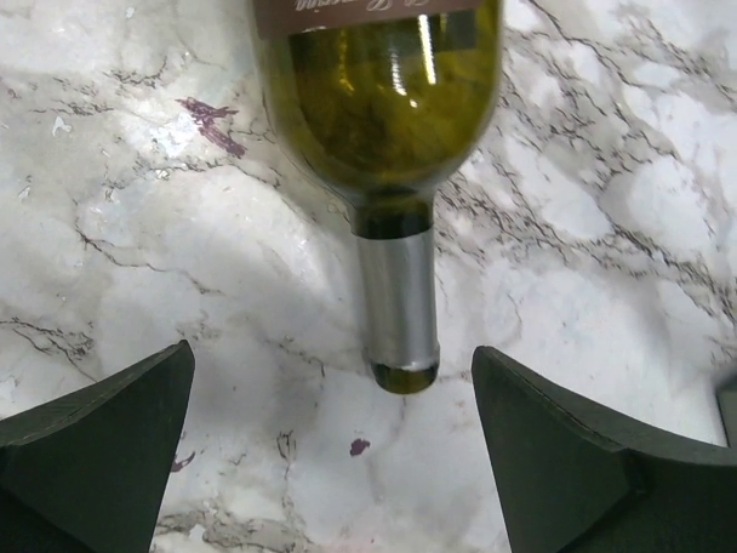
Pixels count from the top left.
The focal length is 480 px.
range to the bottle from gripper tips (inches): 3
